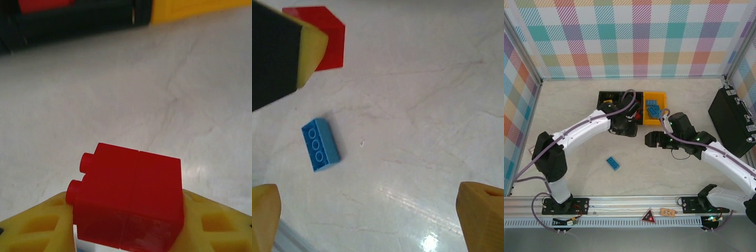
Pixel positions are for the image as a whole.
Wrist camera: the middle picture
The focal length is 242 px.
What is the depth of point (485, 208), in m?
0.073
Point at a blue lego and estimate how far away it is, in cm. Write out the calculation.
Location: (320, 144)
Edges: (313, 120), (327, 166)
Span in the image = √((327 - 313)² + (166 - 120)²) = 48 px
Actual span ≈ 6.4 cm
Distance = focal length × actual span / span in the image = 242 × 6.4 / 48 = 32.3 cm
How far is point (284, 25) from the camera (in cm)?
11.1
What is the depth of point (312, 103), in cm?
35.6
